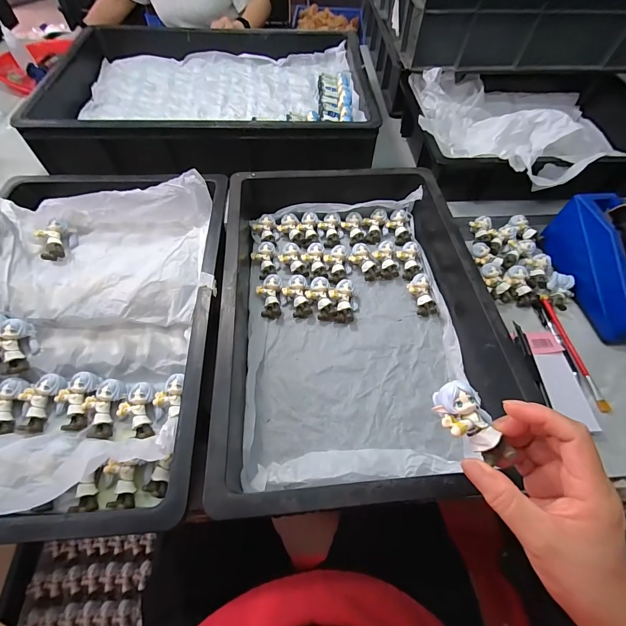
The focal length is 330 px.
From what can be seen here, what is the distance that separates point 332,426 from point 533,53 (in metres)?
0.774

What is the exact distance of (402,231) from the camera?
0.541 meters

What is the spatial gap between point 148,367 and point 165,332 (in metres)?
0.046

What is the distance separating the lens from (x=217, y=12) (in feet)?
3.424

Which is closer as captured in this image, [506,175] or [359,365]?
[359,365]

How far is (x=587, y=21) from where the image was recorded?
0.572 m

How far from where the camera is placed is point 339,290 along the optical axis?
0.464m

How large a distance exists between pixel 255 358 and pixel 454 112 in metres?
0.631

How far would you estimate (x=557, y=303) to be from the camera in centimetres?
48.6

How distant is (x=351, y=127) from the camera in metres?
0.545

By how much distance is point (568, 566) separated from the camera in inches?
8.01

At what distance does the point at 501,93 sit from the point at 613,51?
18.6 centimetres

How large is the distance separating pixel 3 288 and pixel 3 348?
88mm

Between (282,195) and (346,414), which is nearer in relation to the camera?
(346,414)

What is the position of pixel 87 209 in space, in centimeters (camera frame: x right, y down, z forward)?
(-30.4, -14.1, 44.0)

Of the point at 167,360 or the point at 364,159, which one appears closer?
the point at 167,360

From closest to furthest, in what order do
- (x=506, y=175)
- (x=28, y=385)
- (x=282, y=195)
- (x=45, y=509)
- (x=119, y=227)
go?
(x=45, y=509)
(x=28, y=385)
(x=119, y=227)
(x=282, y=195)
(x=506, y=175)

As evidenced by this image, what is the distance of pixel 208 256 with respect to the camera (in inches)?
16.08

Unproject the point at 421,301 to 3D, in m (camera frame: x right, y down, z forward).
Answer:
(0.156, -0.017, 0.468)

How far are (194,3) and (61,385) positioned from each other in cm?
125.2

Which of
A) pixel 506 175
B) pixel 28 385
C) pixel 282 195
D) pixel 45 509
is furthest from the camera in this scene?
pixel 506 175

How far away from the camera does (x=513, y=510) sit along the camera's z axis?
8.59 inches

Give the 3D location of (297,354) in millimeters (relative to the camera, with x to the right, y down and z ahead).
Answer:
(-20, 54, 429)
